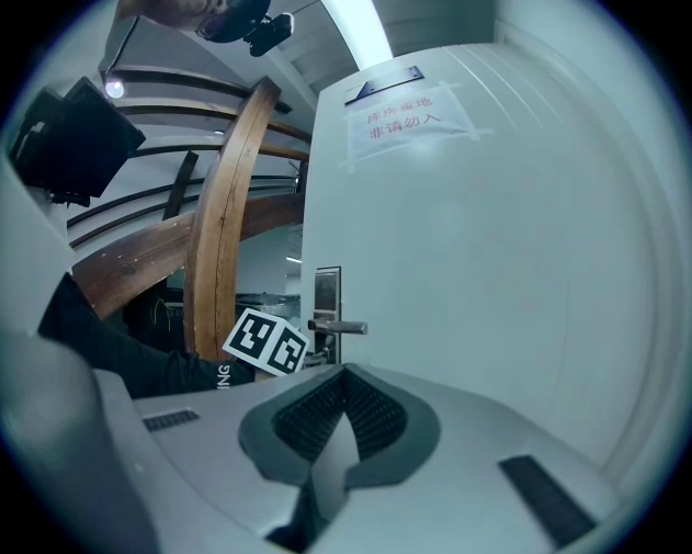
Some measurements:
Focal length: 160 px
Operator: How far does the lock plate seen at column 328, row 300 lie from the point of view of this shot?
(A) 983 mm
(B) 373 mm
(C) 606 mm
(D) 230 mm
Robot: B
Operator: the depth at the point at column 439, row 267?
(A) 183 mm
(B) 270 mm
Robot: B
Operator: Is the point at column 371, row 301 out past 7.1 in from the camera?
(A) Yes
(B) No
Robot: A
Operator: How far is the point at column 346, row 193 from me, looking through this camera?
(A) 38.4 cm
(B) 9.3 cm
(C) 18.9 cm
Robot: A
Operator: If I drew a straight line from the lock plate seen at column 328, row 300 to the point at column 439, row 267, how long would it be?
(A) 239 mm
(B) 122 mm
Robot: A
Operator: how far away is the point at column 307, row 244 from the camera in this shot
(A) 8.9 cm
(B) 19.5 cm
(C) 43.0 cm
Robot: C
